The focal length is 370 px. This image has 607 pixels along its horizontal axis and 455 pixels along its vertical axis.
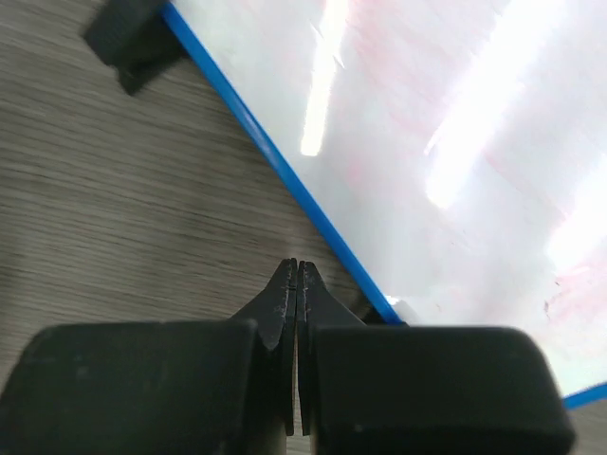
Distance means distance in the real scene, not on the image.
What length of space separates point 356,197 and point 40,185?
0.130m

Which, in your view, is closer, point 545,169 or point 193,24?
point 193,24

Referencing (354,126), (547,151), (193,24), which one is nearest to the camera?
(193,24)

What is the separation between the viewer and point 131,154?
0.158 metres

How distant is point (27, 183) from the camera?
15.1cm

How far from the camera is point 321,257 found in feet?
0.577

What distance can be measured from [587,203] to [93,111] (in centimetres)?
23.2

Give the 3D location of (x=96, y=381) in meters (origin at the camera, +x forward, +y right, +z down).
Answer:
(0.033, -0.019, 0.014)

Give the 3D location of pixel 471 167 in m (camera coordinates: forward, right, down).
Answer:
(0.169, 0.076, -0.027)

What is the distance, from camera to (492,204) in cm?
17.3

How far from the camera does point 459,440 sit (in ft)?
0.105

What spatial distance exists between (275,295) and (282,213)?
72 mm

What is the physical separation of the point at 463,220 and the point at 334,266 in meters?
0.063

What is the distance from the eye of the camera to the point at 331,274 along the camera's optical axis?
17.7 centimetres

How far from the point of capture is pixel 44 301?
6.06 inches

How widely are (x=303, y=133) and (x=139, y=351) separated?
12.1 centimetres

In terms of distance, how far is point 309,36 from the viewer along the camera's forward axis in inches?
5.66

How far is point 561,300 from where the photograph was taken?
0.601 ft

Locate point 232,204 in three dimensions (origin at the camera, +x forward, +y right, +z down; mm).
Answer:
(167, -32, -10)

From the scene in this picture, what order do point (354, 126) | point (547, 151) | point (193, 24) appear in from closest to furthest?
point (193, 24) → point (354, 126) → point (547, 151)

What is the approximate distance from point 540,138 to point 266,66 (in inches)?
5.18

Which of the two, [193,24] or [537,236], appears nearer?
[193,24]
